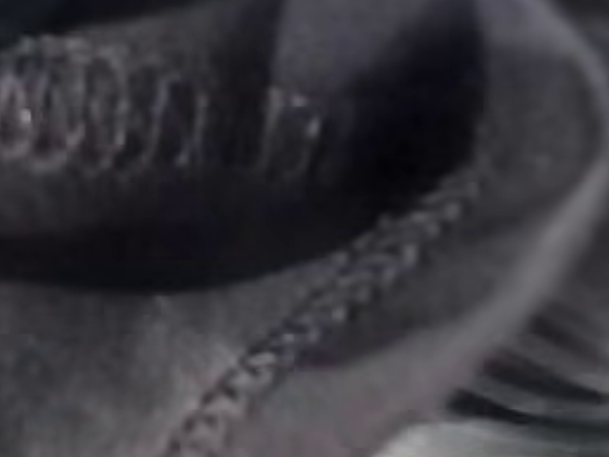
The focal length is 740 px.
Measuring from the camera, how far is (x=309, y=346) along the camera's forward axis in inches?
2.90

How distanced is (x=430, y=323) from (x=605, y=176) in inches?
0.89

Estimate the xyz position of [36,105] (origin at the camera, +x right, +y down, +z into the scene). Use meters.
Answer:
(-0.024, -0.011, 0.065)

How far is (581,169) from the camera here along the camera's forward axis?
8.0 centimetres

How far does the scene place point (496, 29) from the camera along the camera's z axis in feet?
0.262

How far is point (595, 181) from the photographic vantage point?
0.263 feet

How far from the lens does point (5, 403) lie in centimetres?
6.9

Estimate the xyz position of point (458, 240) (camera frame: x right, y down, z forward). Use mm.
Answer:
(14, 1, 77)

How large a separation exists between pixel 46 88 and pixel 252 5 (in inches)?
0.89

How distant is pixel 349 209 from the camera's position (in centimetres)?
7.8

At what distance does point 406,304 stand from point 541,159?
1.9 cm

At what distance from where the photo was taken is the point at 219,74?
72mm

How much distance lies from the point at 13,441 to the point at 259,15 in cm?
4.8

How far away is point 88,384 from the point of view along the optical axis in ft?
0.233

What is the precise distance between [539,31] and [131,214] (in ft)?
0.146

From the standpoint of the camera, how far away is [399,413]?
3.05 inches

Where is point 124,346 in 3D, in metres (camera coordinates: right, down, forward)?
(-0.018, 0.012, 0.073)
